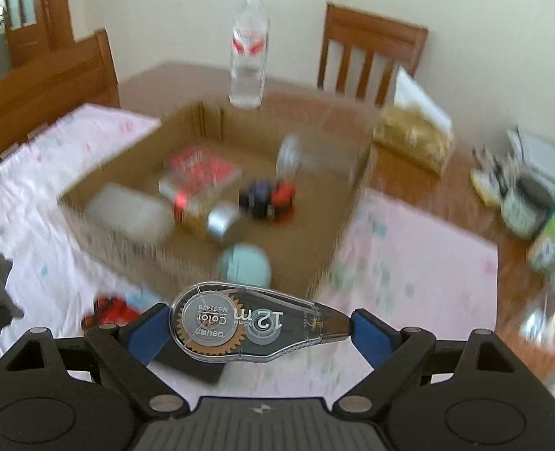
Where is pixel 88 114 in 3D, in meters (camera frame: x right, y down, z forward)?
(-0.364, -0.221, 0.518)

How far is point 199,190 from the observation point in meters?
0.298

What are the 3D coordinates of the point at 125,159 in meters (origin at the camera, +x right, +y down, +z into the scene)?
(-0.170, -0.075, 0.327)

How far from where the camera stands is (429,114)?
16.95 inches

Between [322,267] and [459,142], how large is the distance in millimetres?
521

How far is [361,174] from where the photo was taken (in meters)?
0.382

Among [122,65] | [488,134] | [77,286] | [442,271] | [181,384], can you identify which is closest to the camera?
[181,384]

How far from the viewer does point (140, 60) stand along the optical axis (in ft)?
4.989

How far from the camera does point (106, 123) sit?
489 millimetres

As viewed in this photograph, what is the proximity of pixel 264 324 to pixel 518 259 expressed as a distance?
1.377 feet

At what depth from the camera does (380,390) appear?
6.0 cm

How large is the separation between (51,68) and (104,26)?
1356mm

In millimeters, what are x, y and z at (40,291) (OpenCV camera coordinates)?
(-250, 68, 266)

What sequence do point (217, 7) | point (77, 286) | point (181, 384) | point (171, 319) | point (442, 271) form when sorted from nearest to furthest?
point (171, 319)
point (181, 384)
point (77, 286)
point (442, 271)
point (217, 7)

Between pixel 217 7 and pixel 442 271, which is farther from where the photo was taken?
pixel 217 7

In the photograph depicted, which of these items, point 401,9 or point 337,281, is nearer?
point 337,281

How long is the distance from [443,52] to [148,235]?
121.8 cm

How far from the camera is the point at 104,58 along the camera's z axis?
0.598 metres

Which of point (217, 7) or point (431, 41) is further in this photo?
point (217, 7)

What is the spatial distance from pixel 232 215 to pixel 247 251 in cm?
3.5

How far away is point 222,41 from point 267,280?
4.528 ft

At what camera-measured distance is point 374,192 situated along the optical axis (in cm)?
41.8

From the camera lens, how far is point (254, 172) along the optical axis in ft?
1.330
